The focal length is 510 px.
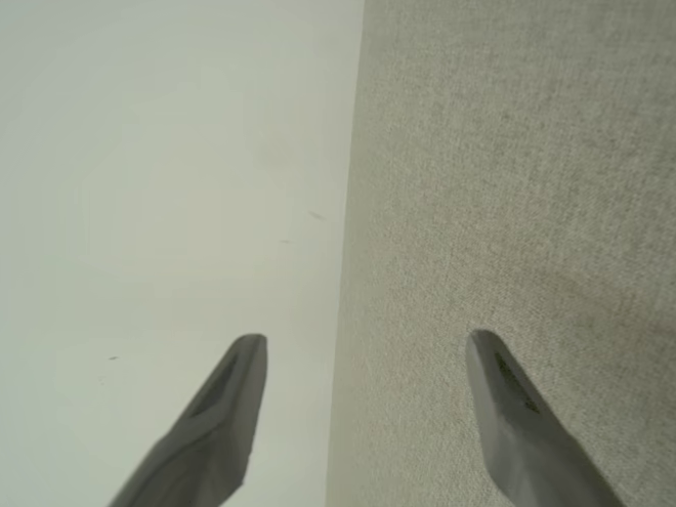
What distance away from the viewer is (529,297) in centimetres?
14.2

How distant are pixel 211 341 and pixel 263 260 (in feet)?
0.41

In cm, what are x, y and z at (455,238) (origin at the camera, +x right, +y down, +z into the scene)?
(4.3, -0.6, 18.4)

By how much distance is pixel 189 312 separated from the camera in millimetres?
604

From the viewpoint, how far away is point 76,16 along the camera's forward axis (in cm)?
47.7

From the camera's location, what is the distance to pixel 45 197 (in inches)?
20.97

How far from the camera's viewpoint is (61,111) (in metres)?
0.50

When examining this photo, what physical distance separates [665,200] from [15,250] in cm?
60.1

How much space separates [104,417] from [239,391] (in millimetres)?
646

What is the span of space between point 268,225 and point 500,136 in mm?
437

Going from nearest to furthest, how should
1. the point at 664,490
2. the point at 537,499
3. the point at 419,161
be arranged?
the point at 537,499 < the point at 664,490 < the point at 419,161

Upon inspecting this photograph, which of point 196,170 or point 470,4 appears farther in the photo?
point 196,170

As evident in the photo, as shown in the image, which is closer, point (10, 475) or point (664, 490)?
point (664, 490)

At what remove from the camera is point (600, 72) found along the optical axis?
118 mm

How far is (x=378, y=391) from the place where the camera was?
27.2 centimetres

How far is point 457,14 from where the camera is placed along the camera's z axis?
185mm

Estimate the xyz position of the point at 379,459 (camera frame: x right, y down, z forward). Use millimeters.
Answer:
(23, 113, 268)

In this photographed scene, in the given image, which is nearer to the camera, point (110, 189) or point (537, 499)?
point (537, 499)

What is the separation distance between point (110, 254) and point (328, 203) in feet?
0.79

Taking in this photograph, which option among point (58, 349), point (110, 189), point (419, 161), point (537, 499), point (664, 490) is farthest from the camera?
point (58, 349)

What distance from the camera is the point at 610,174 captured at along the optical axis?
11.5cm

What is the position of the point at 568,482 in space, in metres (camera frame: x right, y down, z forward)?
(0.032, 0.032, 0.065)

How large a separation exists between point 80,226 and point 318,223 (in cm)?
24.7
